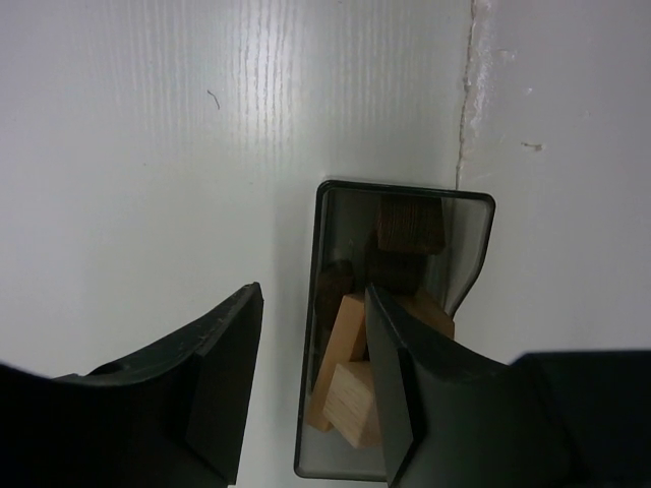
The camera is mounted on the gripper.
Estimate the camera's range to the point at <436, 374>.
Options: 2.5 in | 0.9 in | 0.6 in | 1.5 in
2.5 in
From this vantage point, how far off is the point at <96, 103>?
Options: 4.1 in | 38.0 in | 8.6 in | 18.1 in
8.6 in
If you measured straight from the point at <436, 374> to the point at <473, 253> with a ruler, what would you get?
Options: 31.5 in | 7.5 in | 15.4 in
7.5 in
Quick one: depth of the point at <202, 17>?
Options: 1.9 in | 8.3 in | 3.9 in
8.3 in
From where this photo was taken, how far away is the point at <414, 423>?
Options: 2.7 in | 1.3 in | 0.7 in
2.7 in
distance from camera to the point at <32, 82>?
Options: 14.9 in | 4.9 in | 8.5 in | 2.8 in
8.5 in
